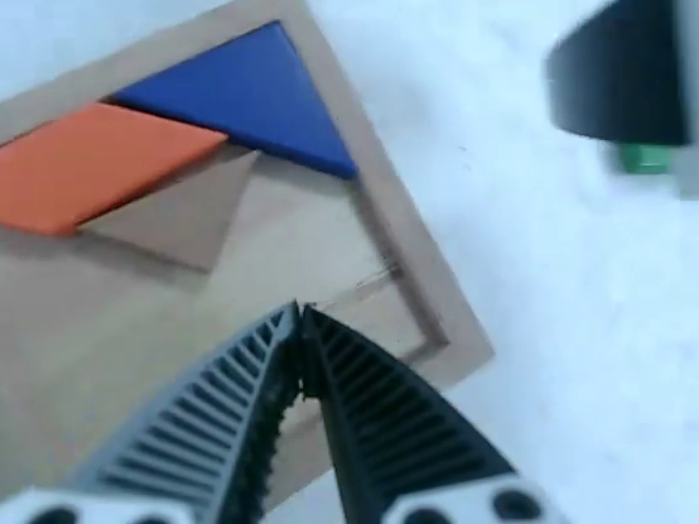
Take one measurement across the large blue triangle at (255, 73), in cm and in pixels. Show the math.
Real size ≈ 3.5 cm
Endpoints: (233, 141), (273, 21)
Size in the image = sqrt((273 - 233)^2 + (141 - 21)^2) = 126 px
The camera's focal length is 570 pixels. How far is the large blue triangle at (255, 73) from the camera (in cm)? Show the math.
Depth = focal length * real size / size in the image = 570 * 3.5 / 126 = 15.8 cm
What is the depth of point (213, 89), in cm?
14.9
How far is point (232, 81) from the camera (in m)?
0.150
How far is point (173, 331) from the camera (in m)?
0.147
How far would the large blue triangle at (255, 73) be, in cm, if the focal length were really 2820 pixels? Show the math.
Depth = focal length * real size / size in the image = 2820 * 3.5 / 126 = 78.3 cm
